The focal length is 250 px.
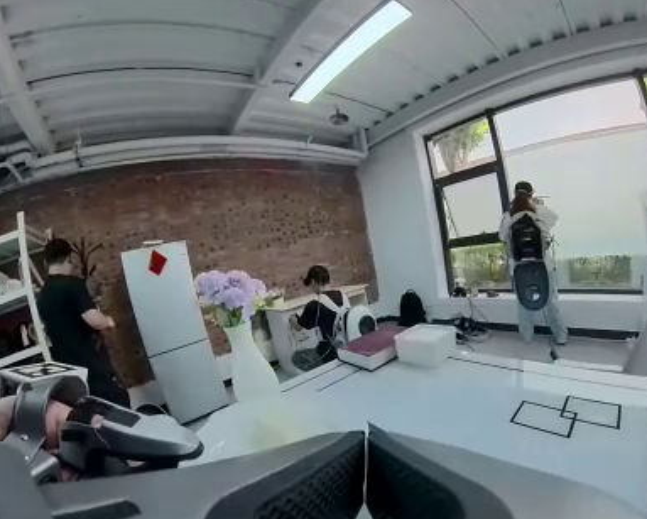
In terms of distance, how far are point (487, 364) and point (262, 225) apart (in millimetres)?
3069

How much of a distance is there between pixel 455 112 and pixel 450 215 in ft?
4.259

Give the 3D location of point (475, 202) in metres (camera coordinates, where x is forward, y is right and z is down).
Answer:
(2.842, 1.852, -0.785)

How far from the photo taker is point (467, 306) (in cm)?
277.5

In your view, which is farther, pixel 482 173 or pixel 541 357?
pixel 482 173

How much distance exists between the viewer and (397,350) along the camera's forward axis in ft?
2.023

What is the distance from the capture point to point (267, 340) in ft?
9.870

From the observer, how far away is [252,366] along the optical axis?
52.9 centimetres

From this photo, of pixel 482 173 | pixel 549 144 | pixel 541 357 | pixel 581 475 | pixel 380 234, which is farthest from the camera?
pixel 380 234

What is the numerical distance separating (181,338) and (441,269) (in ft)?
10.104

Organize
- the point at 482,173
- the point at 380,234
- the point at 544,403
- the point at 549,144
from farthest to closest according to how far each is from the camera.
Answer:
the point at 380,234 > the point at 482,173 > the point at 549,144 > the point at 544,403

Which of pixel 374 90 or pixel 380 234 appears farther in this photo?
pixel 380 234

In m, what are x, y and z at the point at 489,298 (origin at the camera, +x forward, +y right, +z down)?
(2.516, 1.899, 0.395)

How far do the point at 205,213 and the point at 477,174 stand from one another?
322.1 centimetres

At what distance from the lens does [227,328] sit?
0.529 meters

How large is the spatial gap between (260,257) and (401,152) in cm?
232.1

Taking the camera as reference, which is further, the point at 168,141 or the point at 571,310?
the point at 168,141

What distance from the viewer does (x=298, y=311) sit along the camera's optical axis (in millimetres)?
2688

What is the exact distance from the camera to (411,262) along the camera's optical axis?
11.307 feet

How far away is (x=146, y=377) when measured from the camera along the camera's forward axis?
2.277m

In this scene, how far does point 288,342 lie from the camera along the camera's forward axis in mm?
2640

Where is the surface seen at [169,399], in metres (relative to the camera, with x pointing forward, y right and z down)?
(1.853, -1.362, 1.118)

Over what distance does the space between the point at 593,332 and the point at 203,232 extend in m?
4.247
